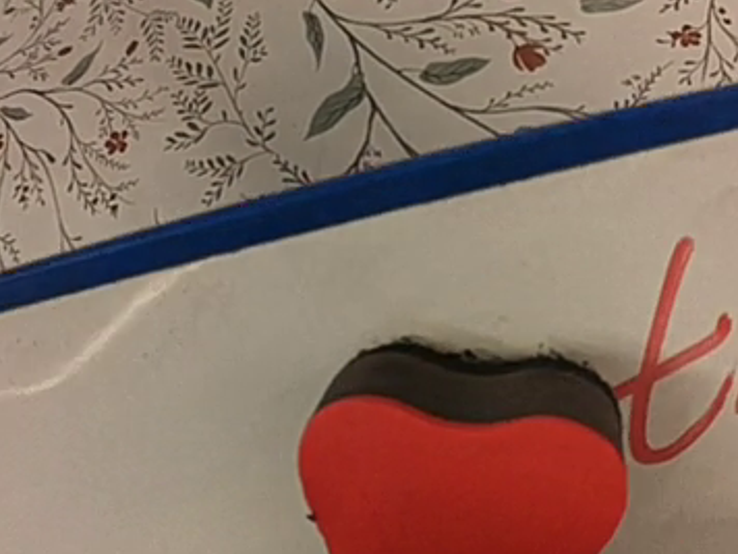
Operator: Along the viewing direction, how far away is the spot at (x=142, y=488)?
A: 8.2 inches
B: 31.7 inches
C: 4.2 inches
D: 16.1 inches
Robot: C
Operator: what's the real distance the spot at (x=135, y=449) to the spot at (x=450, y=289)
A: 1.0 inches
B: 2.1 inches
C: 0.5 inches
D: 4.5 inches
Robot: B
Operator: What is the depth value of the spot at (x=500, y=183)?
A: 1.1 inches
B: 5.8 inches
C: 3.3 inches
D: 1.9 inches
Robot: C
